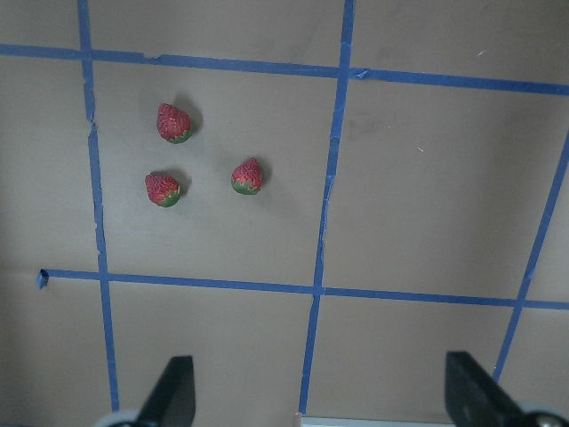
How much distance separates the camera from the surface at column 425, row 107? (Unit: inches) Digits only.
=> 15.8
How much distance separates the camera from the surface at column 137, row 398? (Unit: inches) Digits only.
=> 20.8
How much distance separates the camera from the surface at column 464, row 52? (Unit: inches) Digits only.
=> 15.1
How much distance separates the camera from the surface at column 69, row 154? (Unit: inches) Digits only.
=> 16.4
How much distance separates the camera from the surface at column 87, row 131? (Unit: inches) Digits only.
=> 16.1
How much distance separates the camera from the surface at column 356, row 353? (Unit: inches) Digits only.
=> 19.7
